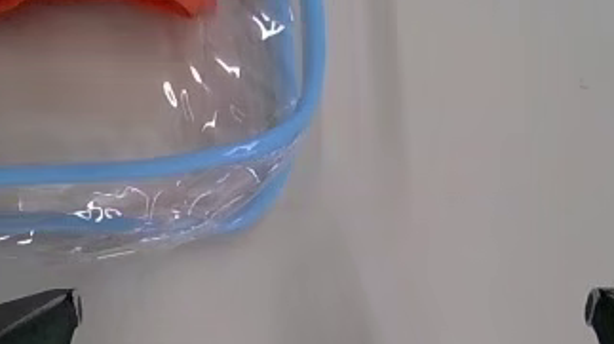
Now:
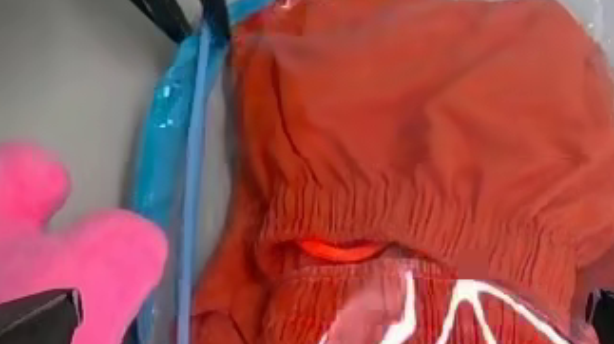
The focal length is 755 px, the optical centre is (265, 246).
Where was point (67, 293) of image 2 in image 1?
on the gripper
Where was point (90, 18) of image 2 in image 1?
out of view
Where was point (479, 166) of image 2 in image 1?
out of view
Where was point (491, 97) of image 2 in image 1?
out of view
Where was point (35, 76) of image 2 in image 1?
out of view
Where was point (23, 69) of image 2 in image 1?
out of view
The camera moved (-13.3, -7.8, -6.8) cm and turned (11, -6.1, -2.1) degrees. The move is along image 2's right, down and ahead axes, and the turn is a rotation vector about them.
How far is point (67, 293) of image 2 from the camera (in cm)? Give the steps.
Match in image 1: it moves with the camera, so can't triangulate
Depth by eye ≈ 10.1 cm
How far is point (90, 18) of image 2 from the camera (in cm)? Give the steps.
Match in image 1: out of view, so can't triangulate
Depth by eye ≈ 32.7 cm
